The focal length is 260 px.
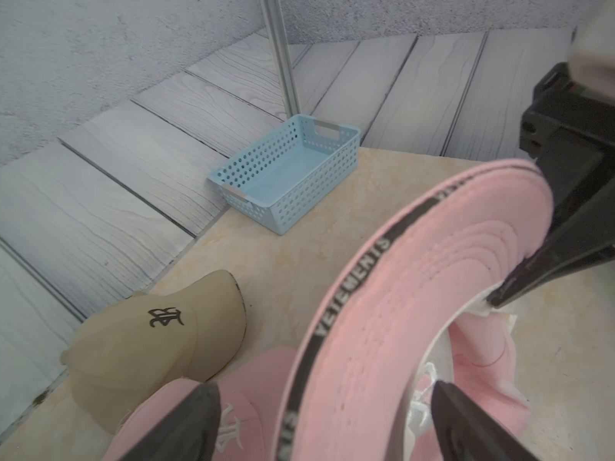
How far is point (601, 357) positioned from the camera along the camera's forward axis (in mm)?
282

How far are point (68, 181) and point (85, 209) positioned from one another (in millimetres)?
41

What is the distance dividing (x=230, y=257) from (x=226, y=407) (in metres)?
0.269

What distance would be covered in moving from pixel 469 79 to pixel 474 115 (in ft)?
0.222

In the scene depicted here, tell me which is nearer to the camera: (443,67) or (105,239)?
(105,239)

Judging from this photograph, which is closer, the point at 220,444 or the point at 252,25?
the point at 220,444

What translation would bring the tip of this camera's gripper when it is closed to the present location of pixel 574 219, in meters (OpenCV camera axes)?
(0.110, -0.060, 0.013)

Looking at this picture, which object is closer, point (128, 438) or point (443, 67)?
point (128, 438)

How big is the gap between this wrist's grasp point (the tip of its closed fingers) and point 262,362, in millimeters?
283

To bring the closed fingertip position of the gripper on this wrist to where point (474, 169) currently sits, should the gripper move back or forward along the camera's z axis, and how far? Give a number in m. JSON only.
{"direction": "back", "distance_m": 0.022}

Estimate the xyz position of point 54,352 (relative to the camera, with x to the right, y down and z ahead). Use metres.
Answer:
(-0.383, 0.174, 0.400)

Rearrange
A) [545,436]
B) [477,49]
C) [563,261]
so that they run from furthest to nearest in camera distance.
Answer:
1. [477,49]
2. [545,436]
3. [563,261]

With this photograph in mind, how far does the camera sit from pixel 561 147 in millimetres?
112

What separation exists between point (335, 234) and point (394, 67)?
382 millimetres

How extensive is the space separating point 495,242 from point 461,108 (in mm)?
591

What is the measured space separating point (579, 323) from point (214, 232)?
1.974ft

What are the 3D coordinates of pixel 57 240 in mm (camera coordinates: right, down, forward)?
(-365, 15, 393)

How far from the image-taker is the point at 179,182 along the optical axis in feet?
1.726

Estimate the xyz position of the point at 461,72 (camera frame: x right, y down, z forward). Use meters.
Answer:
(0.313, -0.299, 0.525)

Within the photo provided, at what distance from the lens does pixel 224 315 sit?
1.252 feet

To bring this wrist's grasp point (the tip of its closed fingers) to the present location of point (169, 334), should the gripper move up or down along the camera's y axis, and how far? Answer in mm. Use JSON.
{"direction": "down", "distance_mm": 74}

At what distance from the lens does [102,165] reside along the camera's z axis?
0.427 meters

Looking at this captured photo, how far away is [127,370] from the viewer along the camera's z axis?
30.4 centimetres

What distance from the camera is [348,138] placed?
0.591 meters

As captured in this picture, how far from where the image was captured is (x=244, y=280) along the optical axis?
45.0cm

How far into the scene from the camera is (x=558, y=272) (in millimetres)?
116

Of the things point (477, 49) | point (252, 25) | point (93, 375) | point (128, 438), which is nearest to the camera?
point (128, 438)
